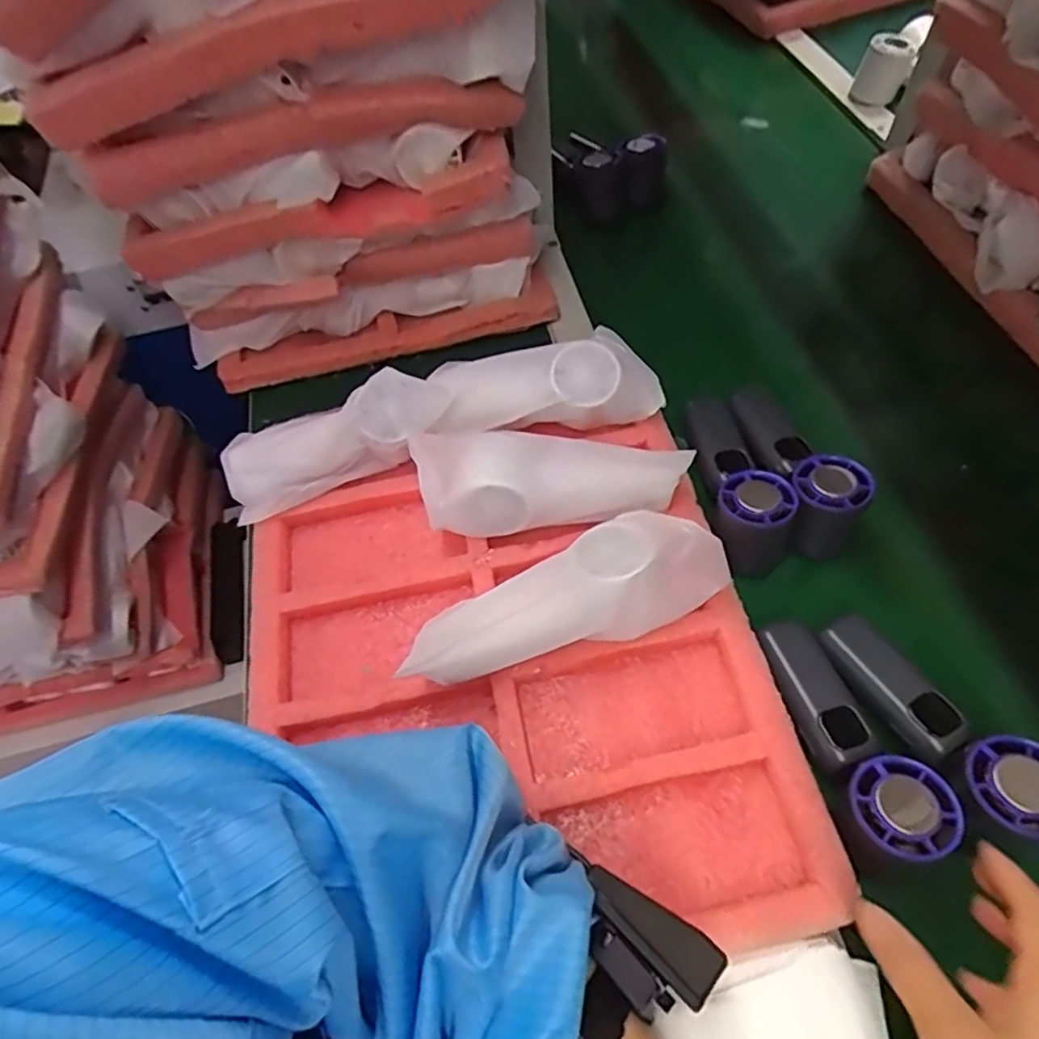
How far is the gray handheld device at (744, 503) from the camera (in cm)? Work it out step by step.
Edge pixels: (698, 397), (776, 566)
True size: about 14.2 cm
Size in the image = sqrt((776 - 698)^2 + (566 - 397)^2) = 186 px
Focal length: about 630 px
Depth = focal length * true size / size in the image = 630 * 14.2 / 186 = 48.1 cm
